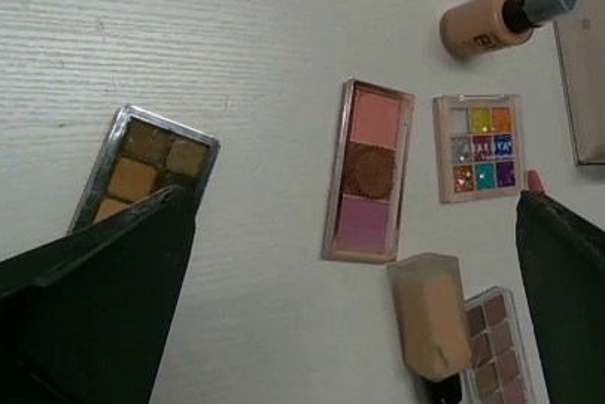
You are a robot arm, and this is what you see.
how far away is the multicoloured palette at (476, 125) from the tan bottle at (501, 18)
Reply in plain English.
Straight-line distance, the tan bottle at (501, 18) to the multicoloured palette at (476, 125): 8.1 centimetres.
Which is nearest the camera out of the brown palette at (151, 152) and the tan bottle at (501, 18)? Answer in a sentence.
Of the brown palette at (151, 152) and the tan bottle at (501, 18), nearest the camera position is the brown palette.
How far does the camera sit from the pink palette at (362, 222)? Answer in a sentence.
The pink palette at (362, 222) is at a depth of 34.6 centimetres.
